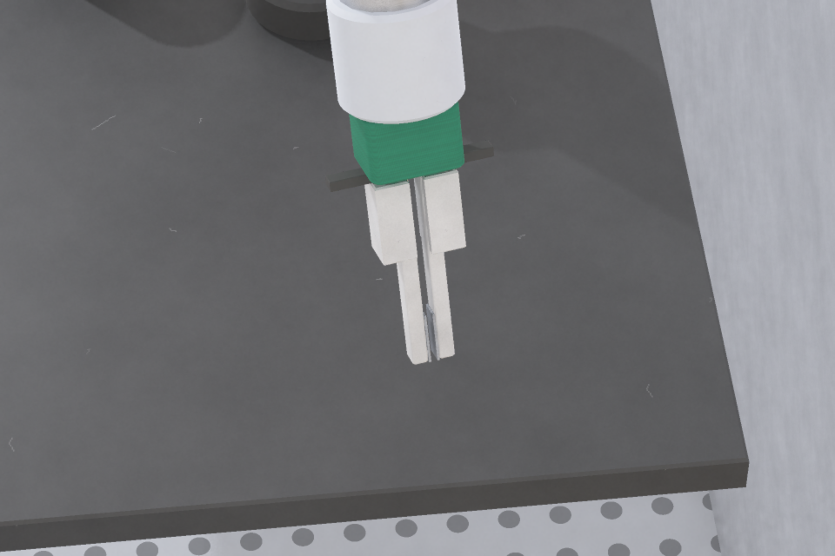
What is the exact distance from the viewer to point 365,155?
1.748m

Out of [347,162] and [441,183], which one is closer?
[441,183]

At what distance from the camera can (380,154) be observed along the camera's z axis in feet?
5.708

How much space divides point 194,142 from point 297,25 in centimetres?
11.3

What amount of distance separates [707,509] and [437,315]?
141.2cm

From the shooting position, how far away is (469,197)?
2175 millimetres

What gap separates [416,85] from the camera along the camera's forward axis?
171.4cm

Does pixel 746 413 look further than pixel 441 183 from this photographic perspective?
Yes

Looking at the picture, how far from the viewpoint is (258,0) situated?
225.3 cm

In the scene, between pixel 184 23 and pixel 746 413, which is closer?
pixel 184 23

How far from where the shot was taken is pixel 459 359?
208.9cm

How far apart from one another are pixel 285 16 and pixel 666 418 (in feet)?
1.316

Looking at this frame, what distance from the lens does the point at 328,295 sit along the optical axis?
2.122 metres

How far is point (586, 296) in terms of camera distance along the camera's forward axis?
2.122 m

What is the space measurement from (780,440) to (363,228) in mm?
727

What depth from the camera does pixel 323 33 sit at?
88.80 inches

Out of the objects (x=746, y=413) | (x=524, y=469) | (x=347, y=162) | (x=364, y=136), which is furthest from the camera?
(x=746, y=413)

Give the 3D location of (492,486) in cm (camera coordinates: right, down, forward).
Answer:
(4.5, 12.6, 203.2)

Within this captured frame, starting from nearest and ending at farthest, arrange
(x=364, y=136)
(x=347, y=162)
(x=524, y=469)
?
(x=364, y=136) < (x=524, y=469) < (x=347, y=162)

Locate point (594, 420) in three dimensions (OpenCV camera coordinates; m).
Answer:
(0.108, 0.087, 2.059)

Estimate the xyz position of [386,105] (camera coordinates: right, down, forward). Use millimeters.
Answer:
(-16, -88, 1719)

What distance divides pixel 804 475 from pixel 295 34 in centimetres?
66.3

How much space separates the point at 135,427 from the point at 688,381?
34.2 centimetres
